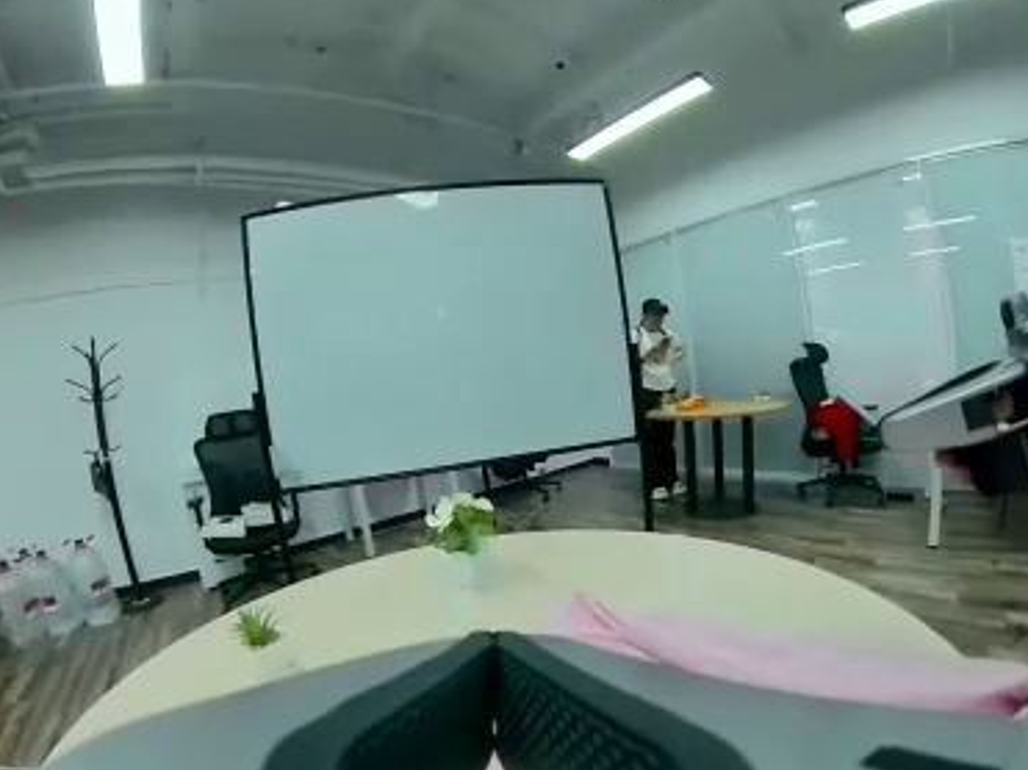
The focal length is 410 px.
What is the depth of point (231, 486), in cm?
235.5
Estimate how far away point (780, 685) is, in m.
0.298
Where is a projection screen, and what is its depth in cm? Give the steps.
Position in the image: (425, 328)
Endpoints: (420, 189), (458, 469)
Size in the image = sqrt((458 - 420)^2 + (469 - 189)^2) = 283 px
True size: about 89.6 cm
Depth = focal length * true size / size in the image = 410 * 89.6 / 283 = 129.8 cm
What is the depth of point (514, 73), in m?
2.686
